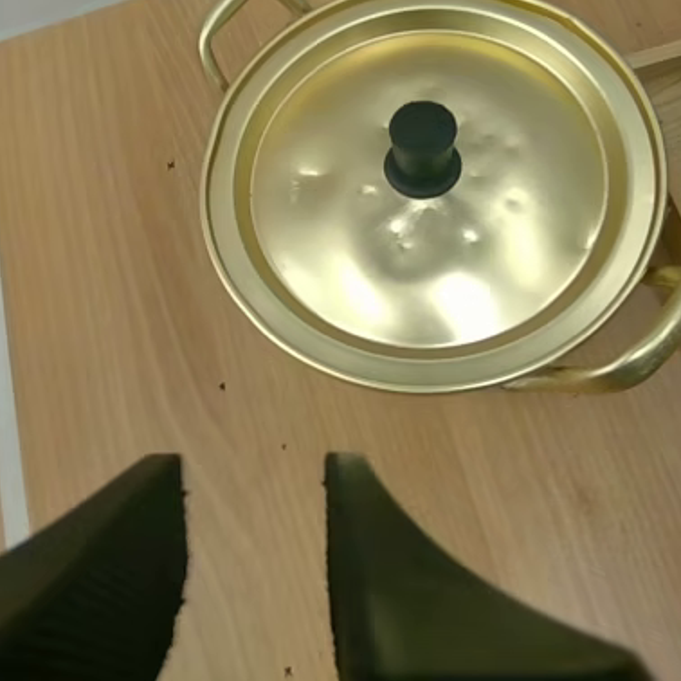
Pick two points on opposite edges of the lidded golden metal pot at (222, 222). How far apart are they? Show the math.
Actual size ≈ 17.1 cm
Edges: (202, 185), (667, 185)
Apparent size = 667 - 202 = 465 px
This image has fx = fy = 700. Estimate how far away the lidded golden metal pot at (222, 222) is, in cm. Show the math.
Depth = focal length * actual size / apparent size = 700 * 17.1 / 465 = 25.7 cm
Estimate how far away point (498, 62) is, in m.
0.28
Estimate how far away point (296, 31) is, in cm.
28.7
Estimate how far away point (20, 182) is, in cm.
37.5
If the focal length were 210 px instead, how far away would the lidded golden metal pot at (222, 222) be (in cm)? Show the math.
Depth = focal length * actual size / apparent size = 210 * 17.1 / 465 = 7.7 cm
